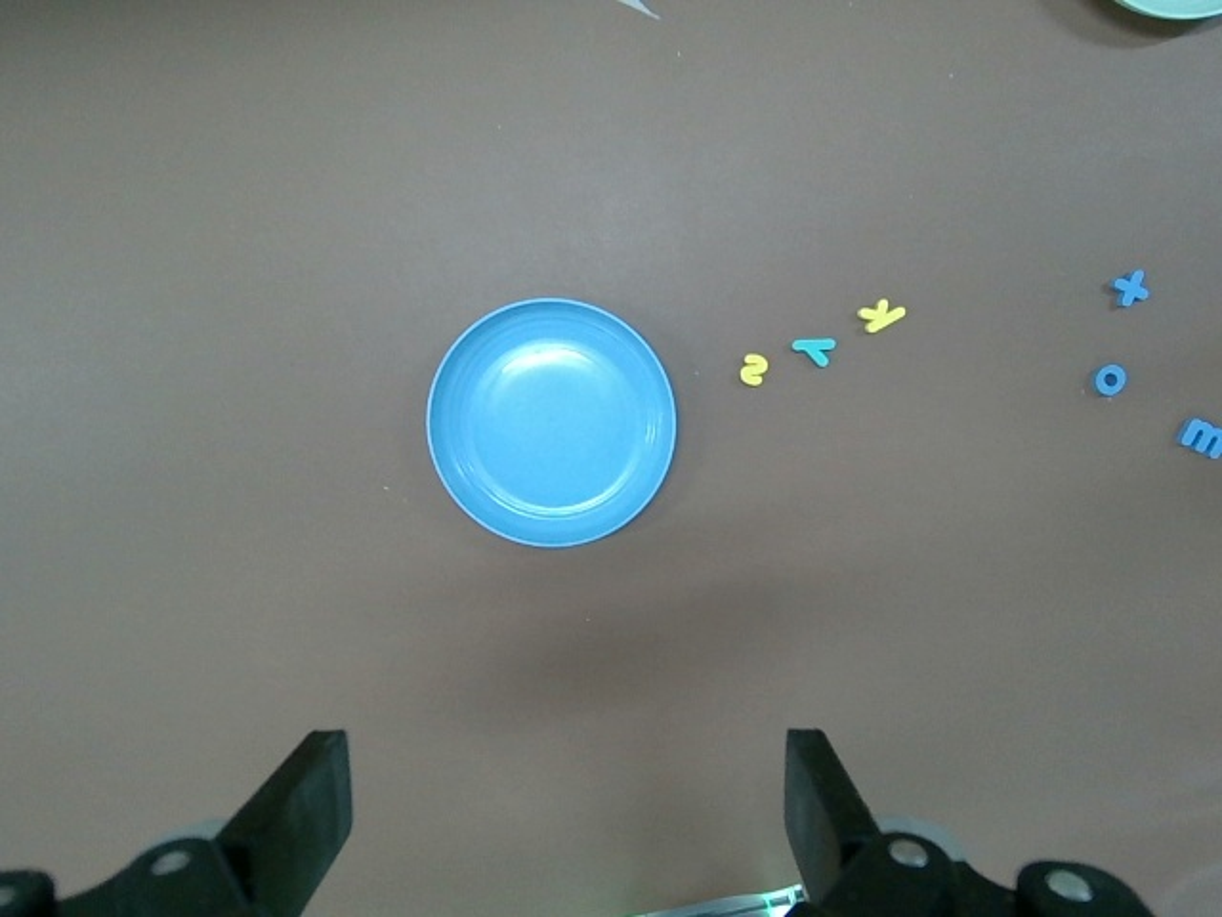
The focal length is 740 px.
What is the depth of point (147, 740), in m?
0.65
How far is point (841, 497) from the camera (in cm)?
62.2
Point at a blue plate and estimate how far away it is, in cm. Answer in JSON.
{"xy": [554, 425], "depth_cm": 60.3}
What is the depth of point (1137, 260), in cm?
59.7
